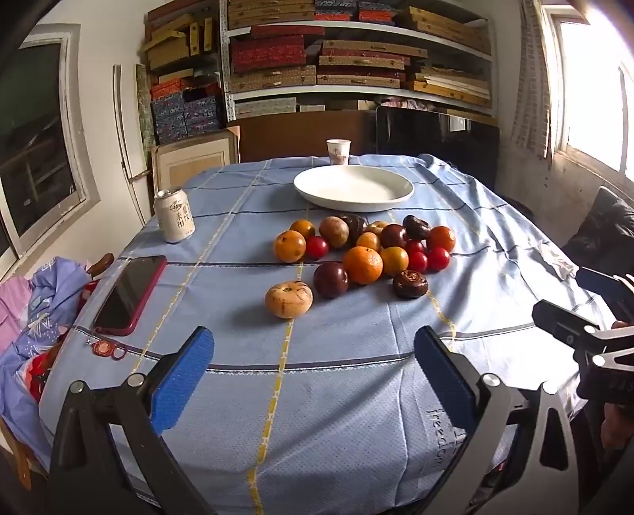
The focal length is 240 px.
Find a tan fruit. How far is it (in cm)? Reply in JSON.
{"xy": [287, 299], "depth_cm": 22.7}
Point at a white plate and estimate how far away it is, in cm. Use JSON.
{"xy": [337, 186], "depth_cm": 54.2}
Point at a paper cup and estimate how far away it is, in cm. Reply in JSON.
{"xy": [337, 147], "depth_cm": 64.8}
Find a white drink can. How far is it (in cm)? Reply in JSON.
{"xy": [172, 210], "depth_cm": 35.2}
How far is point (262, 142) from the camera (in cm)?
137.7
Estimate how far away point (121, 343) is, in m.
0.21
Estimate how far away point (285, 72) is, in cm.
112.6
